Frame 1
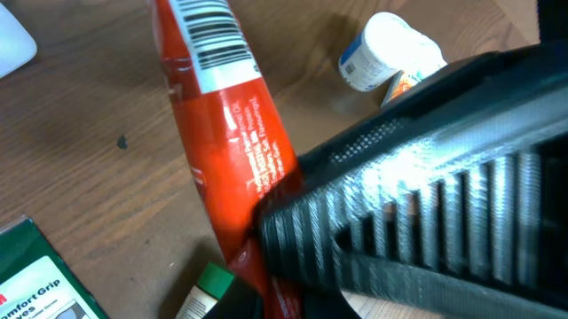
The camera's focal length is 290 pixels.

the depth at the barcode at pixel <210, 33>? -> 5.9 centimetres
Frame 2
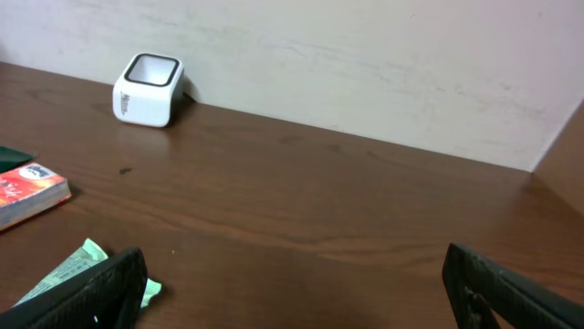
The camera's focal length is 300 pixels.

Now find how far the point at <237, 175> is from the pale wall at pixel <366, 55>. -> 33.4 centimetres
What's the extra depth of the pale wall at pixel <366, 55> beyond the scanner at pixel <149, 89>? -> 8.5 centimetres
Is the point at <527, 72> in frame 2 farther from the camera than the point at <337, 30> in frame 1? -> yes
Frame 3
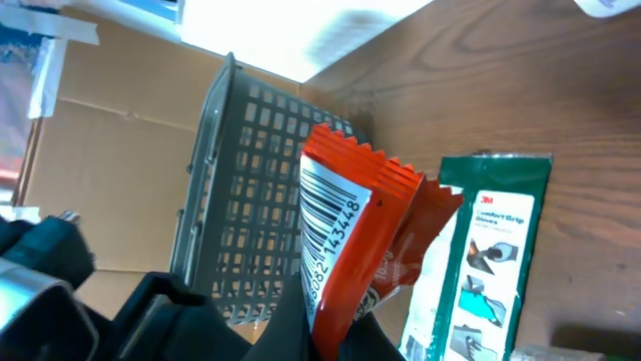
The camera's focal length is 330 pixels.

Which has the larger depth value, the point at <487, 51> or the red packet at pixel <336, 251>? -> the point at <487, 51>
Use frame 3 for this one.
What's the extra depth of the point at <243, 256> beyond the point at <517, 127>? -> 10.2 centimetres
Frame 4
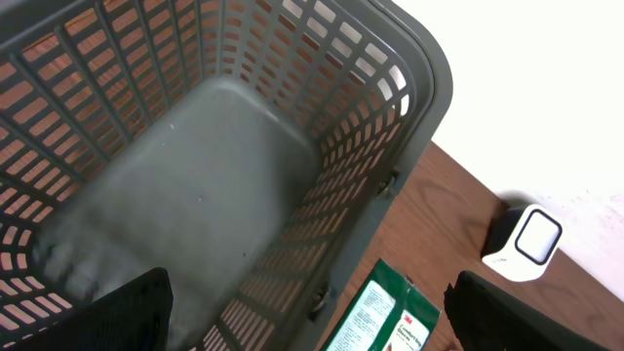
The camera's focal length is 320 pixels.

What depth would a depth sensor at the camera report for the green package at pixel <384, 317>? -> 48.3 centimetres
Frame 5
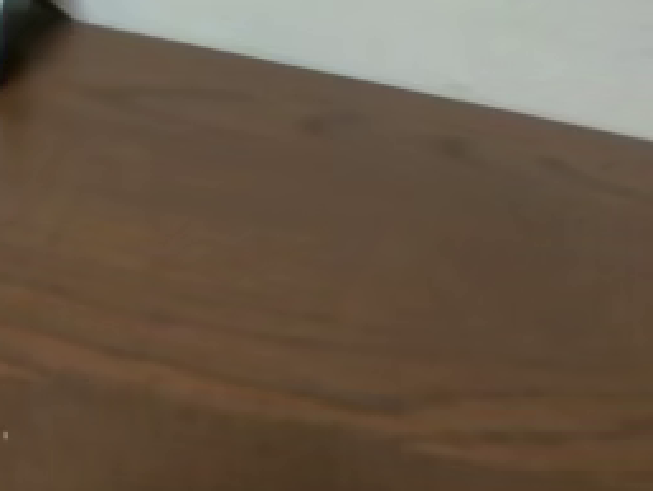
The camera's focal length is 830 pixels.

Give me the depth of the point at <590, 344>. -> 40.4 centimetres
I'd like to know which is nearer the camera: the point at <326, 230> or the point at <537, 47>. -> the point at <326, 230>
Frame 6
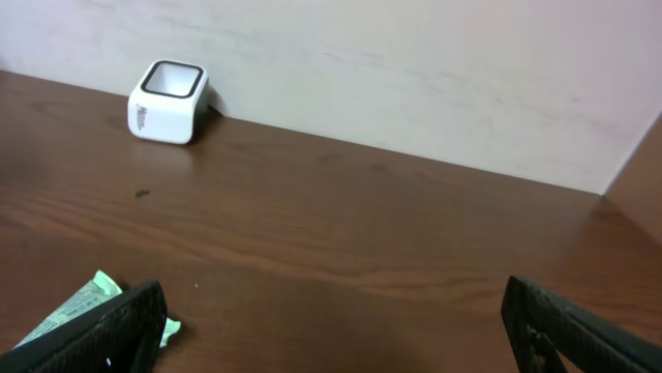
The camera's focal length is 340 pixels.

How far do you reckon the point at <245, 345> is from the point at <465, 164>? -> 52.3 centimetres
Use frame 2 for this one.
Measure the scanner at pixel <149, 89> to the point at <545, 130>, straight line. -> 76.7 centimetres
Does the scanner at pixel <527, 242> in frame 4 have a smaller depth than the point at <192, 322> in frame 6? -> no
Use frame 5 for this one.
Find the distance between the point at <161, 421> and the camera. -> 31.3 centimetres
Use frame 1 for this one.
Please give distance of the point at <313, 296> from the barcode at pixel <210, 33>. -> 6.0 centimetres
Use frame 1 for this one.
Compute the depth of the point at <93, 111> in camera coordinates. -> 31.5 centimetres
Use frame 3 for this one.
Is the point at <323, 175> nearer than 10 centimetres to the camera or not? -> yes
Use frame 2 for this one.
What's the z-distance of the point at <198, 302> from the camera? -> 25.0 centimetres
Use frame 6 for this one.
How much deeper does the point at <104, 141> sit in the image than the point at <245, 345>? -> 20.3 centimetres
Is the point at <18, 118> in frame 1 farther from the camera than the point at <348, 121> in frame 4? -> no
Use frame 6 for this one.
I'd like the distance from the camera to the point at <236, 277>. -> 30.5 centimetres
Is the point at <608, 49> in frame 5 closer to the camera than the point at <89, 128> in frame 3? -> yes
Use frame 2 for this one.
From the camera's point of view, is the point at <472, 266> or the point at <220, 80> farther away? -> the point at <220, 80>
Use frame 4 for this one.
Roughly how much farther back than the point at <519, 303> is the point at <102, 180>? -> 33.2 centimetres
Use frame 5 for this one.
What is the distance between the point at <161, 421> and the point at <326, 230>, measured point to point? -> 15.9 centimetres
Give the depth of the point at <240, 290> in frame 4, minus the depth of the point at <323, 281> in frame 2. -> 10.9 centimetres
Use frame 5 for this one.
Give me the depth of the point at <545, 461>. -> 33.5 centimetres
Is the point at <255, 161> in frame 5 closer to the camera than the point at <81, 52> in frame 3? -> yes
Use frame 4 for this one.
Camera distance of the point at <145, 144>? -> 43.5 centimetres
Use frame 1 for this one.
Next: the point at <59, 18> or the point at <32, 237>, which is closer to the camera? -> the point at <32, 237>
